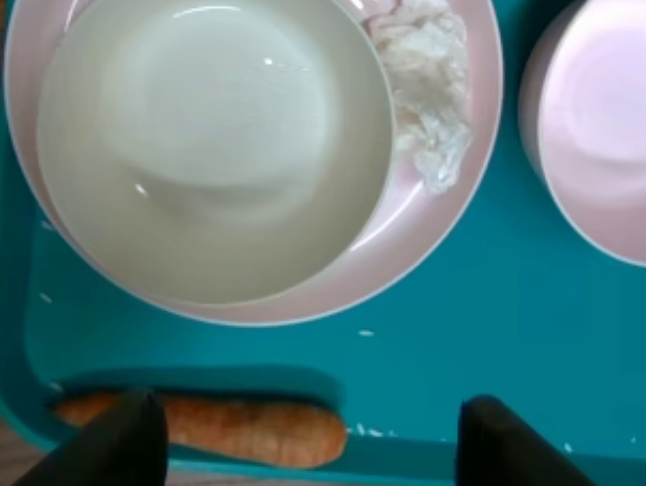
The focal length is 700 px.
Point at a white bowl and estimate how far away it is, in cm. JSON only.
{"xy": [214, 112], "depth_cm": 27.5}
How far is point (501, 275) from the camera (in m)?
0.312
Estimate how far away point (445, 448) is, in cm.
32.7
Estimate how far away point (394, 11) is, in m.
0.270
